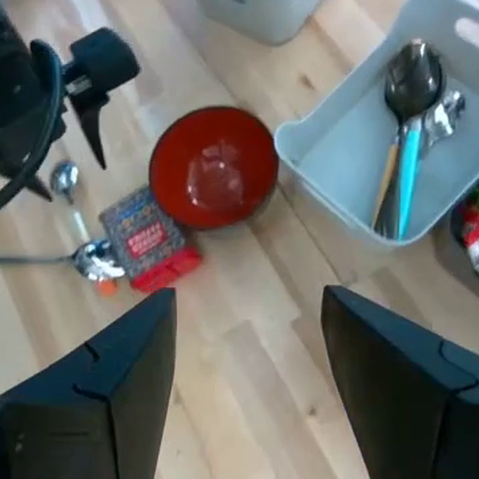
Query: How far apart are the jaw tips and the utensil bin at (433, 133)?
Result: around 14.1 inches
